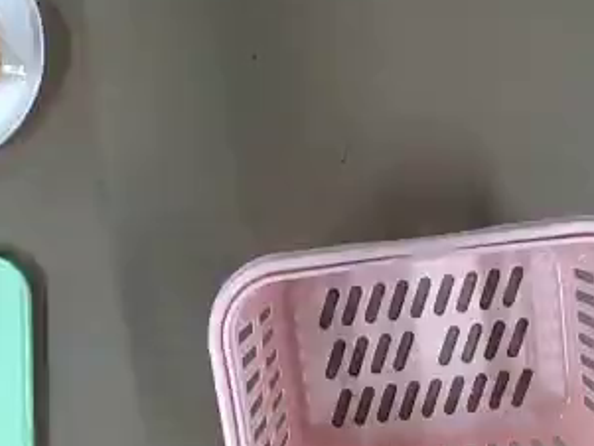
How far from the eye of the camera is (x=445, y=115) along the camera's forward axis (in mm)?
589

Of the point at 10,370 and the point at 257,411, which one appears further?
the point at 10,370

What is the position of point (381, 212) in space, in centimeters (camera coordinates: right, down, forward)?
(6.7, -0.7, 59.7)

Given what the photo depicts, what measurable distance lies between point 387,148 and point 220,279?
16.7 centimetres

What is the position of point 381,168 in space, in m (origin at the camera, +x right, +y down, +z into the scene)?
(0.066, -0.041, 0.596)

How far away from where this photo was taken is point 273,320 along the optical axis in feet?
1.945

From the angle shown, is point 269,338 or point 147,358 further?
point 147,358

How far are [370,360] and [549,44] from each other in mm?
278

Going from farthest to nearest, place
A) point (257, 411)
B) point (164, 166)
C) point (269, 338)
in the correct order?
point (164, 166)
point (269, 338)
point (257, 411)

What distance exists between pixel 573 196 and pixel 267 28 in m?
0.266

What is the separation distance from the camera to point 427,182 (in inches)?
23.33

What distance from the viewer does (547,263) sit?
58.7cm

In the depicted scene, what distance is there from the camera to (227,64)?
0.602 metres

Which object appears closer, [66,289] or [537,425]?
[537,425]

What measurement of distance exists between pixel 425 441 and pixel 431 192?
0.199 meters

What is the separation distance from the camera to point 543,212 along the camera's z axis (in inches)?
23.03

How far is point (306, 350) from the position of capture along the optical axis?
609 mm

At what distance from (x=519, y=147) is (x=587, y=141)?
0.167ft

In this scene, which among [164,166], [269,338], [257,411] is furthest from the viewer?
[164,166]

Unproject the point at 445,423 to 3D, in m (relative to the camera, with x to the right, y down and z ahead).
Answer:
(0.120, 0.163, 0.602)

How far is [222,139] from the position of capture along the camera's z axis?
0.606m

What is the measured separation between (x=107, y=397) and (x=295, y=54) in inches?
12.32

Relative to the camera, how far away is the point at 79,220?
620mm
